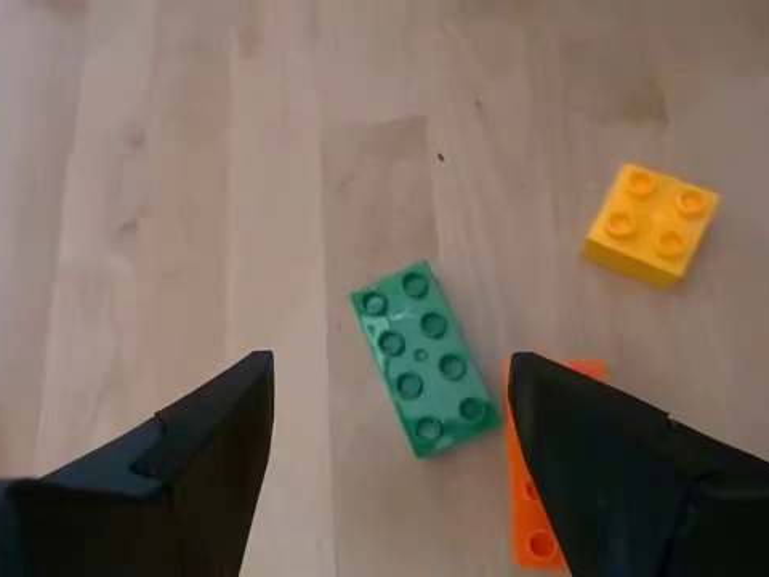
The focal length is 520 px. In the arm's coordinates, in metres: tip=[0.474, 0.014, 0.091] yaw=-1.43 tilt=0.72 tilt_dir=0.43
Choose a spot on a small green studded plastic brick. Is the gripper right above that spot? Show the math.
Small green studded plastic brick: pixel (446, 409)
Spot straight below the gripper: (427, 419)
Gap right in the picture ≈ 0.007 m
Gap up in the picture ≈ 0.003 m
Picture right, in the arm's axes = (cos(yaw), sin(yaw)) = (cos(-1.43), sin(-1.43)) = (0.140, -0.990)
Picture up, in the arm's axes = (-sin(yaw), cos(yaw)) = (0.990, 0.140)
Move = gap right * picture right + gap up * picture up = 0.007 * (0.140, -0.990) + 0.003 * (0.990, 0.140) = (0.004, -0.007) m
Target = tip + move = (0.474, 0.014) + (0.004, -0.007) = (0.478, 0.007) m
Length of the move = sqrt(0.004^2 + (-0.007)^2) = 0.008 m
Lined up (within 0.02 m)? 0.008 < 0.02, so yes
